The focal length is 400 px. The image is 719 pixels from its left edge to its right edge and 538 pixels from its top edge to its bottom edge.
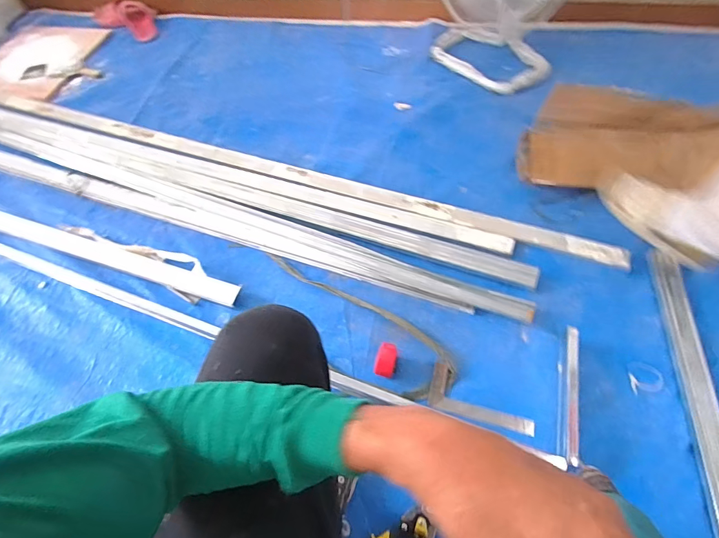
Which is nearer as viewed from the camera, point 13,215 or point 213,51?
point 13,215

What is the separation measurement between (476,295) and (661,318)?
39.3cm

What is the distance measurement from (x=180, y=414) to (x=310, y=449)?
0.105 meters

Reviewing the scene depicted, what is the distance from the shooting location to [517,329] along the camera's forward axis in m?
0.893

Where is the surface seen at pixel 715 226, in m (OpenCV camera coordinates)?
(0.688, -0.081, 0.825)

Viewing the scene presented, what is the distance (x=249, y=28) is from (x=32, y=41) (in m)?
0.844

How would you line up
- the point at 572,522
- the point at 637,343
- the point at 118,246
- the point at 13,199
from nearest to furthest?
the point at 572,522
the point at 637,343
the point at 118,246
the point at 13,199

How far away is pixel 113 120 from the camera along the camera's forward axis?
1.261m

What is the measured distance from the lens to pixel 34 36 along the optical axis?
151.2 centimetres

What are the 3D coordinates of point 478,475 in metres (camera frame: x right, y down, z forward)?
(0.062, 0.109, 0.210)

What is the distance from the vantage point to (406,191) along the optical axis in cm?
112.5

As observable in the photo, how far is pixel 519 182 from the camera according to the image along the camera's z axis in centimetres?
110.8

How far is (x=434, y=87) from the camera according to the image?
1.368m

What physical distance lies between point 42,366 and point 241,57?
48.19 inches

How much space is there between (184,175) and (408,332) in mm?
767

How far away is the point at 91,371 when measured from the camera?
0.835m

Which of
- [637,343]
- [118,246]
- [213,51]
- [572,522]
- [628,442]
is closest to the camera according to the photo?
[572,522]

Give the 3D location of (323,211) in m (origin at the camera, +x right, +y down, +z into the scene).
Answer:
(-0.101, -0.154, 1.066)

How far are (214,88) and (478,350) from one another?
48.67 inches

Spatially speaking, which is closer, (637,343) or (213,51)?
(637,343)

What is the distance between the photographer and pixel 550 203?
1068mm

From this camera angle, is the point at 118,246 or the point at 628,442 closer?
the point at 628,442

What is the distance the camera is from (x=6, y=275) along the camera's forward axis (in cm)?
97.4
